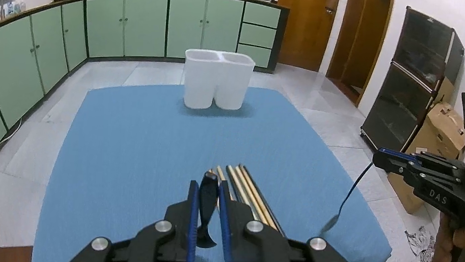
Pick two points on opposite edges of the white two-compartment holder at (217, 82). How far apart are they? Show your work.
Physical size ≈ 14.7 cm
Edge pixels: (183, 78), (249, 83)
Apparent size = sqrt((249 - 183)^2 + (83 - 78)^2) = 66 px
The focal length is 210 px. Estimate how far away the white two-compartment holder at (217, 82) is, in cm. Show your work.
Distance from the camera = focal length * physical size / apparent size = 210 * 14.7 / 66 = 46.8 cm
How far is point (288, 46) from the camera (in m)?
2.485
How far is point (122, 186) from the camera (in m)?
0.291
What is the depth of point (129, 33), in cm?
184.9
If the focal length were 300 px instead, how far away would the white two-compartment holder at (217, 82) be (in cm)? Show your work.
Distance from the camera = focal length * physical size / apparent size = 300 * 14.7 / 66 = 66.8 cm
